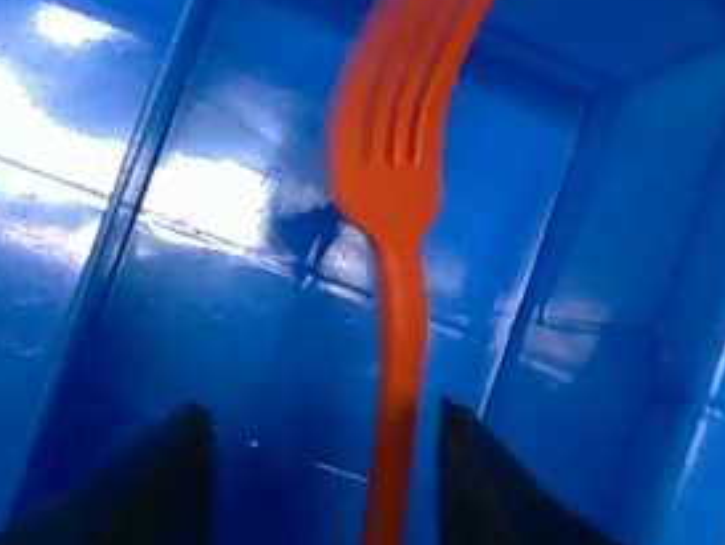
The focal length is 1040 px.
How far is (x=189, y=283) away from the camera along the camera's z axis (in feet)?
0.660

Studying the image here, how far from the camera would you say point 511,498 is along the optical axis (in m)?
0.106

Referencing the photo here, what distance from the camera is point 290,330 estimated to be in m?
0.204

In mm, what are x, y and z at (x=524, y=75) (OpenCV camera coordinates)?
(33, -40, 211)

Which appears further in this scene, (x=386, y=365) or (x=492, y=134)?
(x=492, y=134)

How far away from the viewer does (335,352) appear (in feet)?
0.675

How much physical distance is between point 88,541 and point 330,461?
11.4 cm

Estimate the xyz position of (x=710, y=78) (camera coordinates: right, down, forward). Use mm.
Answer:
(57, -31, 170)

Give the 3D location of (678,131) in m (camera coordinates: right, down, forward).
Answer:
(0.053, -0.023, 0.174)

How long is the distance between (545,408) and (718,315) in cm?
5.0

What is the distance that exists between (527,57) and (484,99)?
1.4 cm

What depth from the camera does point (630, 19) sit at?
0.569 ft

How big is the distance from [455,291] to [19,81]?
3.66 inches

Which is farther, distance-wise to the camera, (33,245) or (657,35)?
(33,245)

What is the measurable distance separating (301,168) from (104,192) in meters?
0.038

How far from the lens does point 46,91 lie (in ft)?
0.645

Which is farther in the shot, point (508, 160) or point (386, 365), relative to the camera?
point (508, 160)

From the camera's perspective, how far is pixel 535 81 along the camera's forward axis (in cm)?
21.3

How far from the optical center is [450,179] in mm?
212

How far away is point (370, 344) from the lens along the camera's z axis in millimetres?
207
